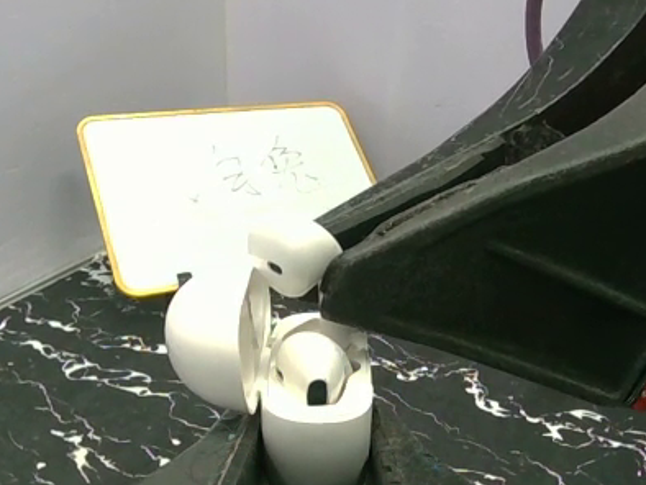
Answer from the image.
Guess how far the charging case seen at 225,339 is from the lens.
~109 millimeters

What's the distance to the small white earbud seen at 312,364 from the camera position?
~116 millimeters

